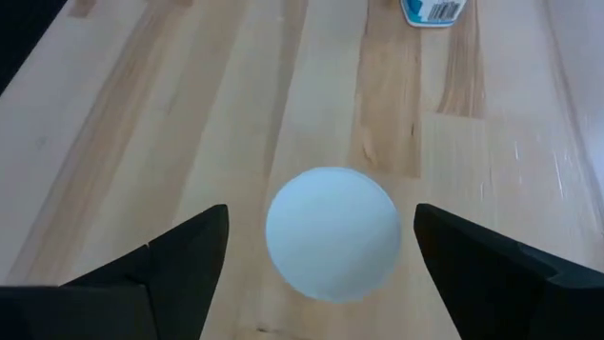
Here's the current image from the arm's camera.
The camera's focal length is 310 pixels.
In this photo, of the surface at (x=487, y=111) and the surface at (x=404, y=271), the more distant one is the surface at (x=487, y=111).
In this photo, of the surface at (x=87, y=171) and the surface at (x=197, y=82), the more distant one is the surface at (x=197, y=82).
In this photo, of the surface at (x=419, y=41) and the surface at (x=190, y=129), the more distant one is the surface at (x=419, y=41).
